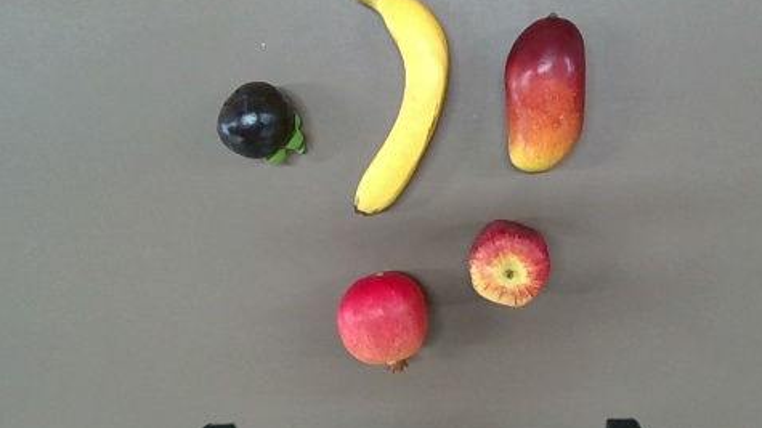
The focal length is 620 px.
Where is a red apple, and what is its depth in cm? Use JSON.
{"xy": [509, 262], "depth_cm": 49.9}
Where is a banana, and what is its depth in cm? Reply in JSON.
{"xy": [419, 37], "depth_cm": 49.2}
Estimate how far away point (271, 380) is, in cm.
59.8
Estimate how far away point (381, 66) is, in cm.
52.7
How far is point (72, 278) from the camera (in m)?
0.585
